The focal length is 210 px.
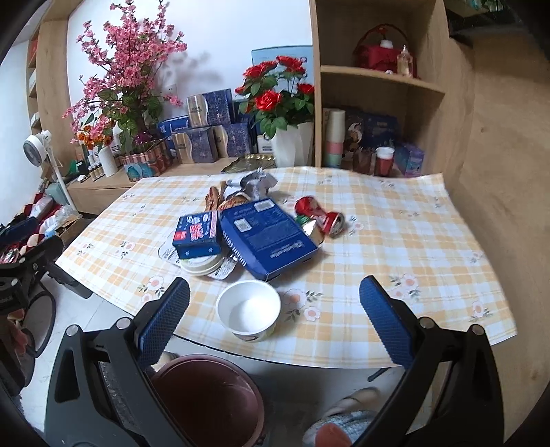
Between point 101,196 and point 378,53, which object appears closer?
point 378,53

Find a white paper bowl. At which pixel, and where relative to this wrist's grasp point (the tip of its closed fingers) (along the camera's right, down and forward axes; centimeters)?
(248, 310), offset (-4.2, 10.1, 17.1)

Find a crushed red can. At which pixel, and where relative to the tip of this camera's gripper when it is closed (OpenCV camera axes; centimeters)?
(320,217), offset (8.5, -4.3, 27.2)

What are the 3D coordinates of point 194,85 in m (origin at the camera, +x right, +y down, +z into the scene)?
(-0.434, -0.721, 0.906)

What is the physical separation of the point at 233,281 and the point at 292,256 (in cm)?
11.6

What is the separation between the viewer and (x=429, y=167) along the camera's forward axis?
0.598 m

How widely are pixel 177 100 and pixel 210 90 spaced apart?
182 mm

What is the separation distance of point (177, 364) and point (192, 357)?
0.144 feet

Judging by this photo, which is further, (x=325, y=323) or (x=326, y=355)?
(x=325, y=323)

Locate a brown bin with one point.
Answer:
[206,399]

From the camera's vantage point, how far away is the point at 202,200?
1.943ft

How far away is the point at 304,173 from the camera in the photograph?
0.672 meters

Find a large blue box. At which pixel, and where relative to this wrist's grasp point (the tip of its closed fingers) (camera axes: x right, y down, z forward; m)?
(267,238), offset (-0.014, -0.006, 0.224)

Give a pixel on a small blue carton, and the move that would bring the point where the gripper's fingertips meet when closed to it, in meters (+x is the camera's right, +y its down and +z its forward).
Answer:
[198, 235], offset (-0.130, -0.012, 0.212)

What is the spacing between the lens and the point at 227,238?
1.131 feet

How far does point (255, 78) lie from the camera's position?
1.753 ft

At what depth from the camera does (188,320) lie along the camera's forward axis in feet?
0.966

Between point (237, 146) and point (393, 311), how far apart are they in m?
0.950

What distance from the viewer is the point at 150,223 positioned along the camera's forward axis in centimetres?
52.1

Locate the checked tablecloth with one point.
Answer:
(395, 241)

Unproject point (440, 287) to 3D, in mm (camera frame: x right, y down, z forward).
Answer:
(310, 127, 292)

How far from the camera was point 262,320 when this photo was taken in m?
0.284

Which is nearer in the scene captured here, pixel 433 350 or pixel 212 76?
pixel 433 350
